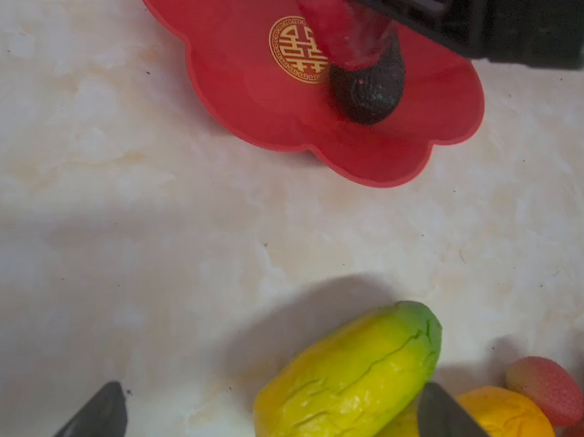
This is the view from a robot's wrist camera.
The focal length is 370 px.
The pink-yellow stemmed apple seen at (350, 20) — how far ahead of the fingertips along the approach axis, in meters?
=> Roughly 0.128 m.
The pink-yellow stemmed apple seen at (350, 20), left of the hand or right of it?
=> Right, that's it.
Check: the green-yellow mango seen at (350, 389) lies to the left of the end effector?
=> no
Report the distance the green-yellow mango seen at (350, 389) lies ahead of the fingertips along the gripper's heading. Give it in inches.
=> The green-yellow mango seen at (350, 389) is 2.1 in ahead.
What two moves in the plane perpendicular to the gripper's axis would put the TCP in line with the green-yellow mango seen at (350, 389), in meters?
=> Aligning the claw with the green-yellow mango seen at (350, 389) in gripper coordinates takes 0.038 m right and 0.064 m down.
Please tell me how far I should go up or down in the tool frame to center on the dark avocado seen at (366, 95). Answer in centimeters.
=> In the end effector's frame, the vertical correction needed to align with the dark avocado seen at (366, 95) is 3.1 cm up.
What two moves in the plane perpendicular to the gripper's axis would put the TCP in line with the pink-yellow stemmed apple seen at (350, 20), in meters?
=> Aligning the claw with the pink-yellow stemmed apple seen at (350, 20) in gripper coordinates takes 0.040 m right and 0.076 m up.
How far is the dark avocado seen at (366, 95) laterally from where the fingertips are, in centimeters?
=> Probably 6.5 cm right.
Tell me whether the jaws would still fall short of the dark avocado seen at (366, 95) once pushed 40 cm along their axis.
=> no
